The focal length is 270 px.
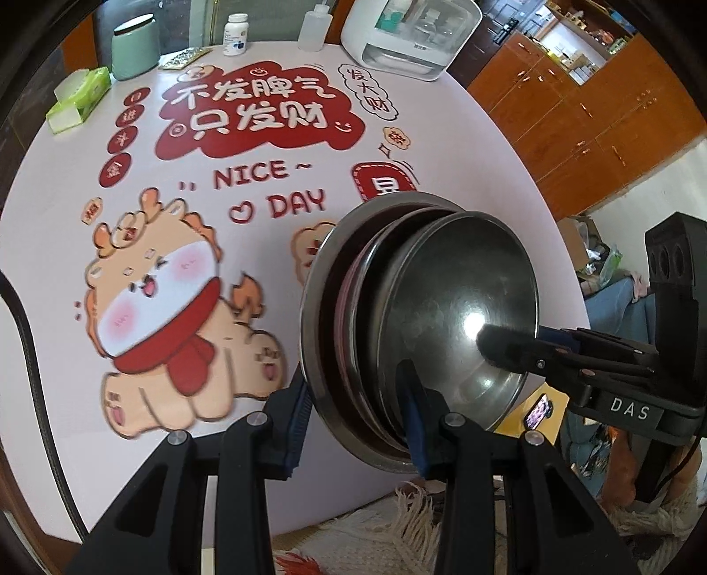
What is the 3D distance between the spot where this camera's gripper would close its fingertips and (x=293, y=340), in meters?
0.14

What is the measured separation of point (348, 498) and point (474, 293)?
0.24 metres

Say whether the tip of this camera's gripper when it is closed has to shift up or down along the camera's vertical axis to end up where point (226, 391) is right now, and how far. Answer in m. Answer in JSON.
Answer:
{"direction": "down", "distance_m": 0.050}

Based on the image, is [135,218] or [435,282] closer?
[435,282]

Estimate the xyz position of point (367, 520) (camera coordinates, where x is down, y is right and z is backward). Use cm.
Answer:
(23.3, 1.7, -21.8)

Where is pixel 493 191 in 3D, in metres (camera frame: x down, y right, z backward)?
(-0.209, 0.274, -0.444)

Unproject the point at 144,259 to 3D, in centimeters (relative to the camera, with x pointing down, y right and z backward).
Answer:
(-4.3, -22.0, -22.5)

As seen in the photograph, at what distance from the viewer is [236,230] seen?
26.8 centimetres

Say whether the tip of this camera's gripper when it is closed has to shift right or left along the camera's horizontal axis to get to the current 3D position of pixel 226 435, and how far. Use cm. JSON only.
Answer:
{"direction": "left", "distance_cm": 3.7}

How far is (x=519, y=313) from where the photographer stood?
0.14 meters

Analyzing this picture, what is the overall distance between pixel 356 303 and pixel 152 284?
24.1cm

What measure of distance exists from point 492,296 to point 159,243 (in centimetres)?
30.8

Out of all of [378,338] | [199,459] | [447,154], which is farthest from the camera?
[447,154]

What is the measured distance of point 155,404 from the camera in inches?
7.69

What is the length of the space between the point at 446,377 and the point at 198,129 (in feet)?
1.37

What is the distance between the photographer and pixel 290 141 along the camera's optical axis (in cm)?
32.5

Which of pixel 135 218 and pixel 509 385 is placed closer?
pixel 509 385

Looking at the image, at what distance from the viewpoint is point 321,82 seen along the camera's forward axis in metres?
0.39

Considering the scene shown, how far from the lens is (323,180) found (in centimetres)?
32.1

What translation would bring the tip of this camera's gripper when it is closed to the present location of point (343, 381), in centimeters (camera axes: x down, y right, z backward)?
(-0.3, -0.3, 2.7)

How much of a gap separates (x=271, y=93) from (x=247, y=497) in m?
0.50

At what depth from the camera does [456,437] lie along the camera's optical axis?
6.8 centimetres

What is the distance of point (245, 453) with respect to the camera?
0.199ft

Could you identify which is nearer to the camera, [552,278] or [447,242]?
[447,242]

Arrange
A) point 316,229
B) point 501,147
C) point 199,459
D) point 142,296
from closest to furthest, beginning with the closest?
1. point 199,459
2. point 142,296
3. point 316,229
4. point 501,147

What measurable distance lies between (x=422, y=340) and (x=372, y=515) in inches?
8.99

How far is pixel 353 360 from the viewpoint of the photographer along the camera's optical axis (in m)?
0.10
